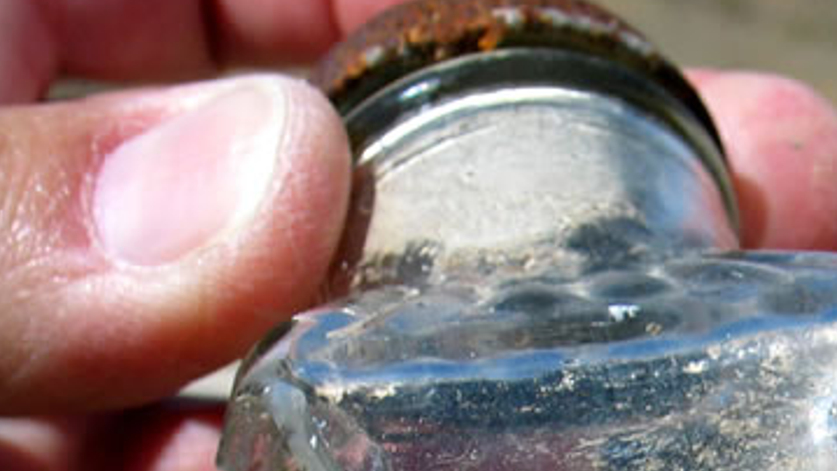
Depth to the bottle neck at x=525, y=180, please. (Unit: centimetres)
16.0 centimetres
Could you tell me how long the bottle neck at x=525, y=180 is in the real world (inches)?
1.0 inches
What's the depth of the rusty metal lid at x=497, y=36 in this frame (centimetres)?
16.1 centimetres
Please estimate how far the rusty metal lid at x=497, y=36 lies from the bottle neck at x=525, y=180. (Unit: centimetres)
1.0 centimetres
